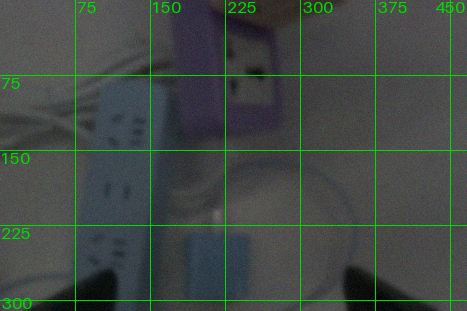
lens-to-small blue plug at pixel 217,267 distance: 248 mm
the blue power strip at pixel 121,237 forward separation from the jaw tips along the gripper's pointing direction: 61 mm
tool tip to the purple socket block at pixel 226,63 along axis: 97 mm
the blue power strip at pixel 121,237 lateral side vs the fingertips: left
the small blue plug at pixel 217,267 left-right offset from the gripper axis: left: 14 mm
